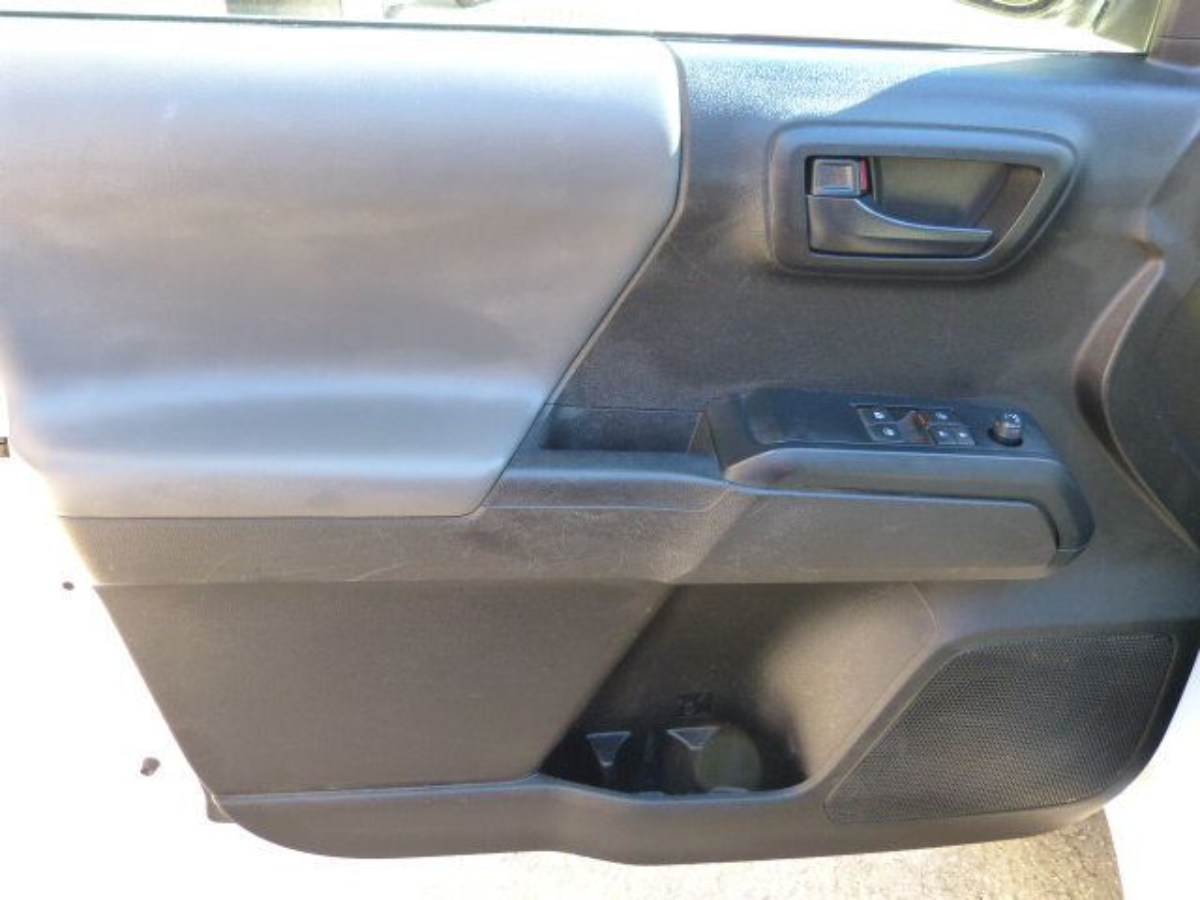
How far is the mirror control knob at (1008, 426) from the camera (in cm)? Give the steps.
Edge pixels: (1008, 410), (1008, 446)
Actual size ~ 2.4 cm
Size in pixels = 446 - 410 = 36 px
Focal length ~ 870 px
Depth = focal length * actual size / size in pixels = 870 * 2.4 / 36 = 58.0 cm
